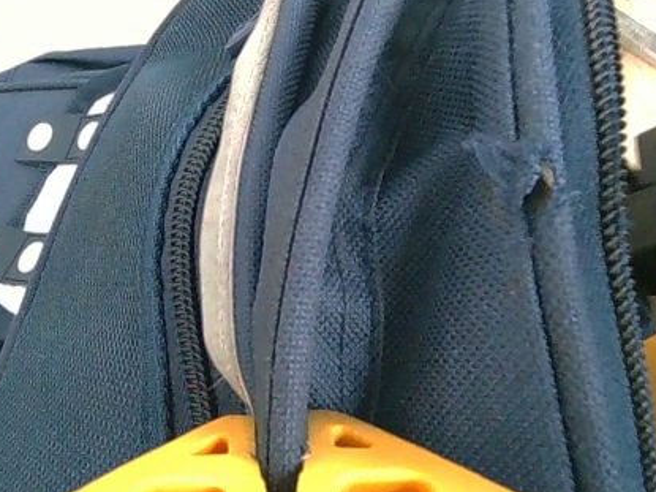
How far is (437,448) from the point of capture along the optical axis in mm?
89

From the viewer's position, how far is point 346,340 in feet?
0.317

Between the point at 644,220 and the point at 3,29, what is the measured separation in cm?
47.3

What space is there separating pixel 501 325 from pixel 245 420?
3.7 centimetres

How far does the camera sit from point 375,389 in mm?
99

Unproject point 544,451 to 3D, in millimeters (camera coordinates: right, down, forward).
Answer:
(27, 25, 80)

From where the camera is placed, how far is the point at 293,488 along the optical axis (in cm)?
7.0

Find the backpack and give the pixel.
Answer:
(407, 238)

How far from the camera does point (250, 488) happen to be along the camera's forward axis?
0.069m

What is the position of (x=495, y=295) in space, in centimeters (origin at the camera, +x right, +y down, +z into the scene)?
(2.2, 0.6, 8.6)

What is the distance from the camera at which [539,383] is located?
81 mm

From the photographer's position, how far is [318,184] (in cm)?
7.8

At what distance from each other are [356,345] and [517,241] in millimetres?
29

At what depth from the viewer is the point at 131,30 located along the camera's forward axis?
452 mm

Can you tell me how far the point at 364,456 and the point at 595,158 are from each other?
0.052 m
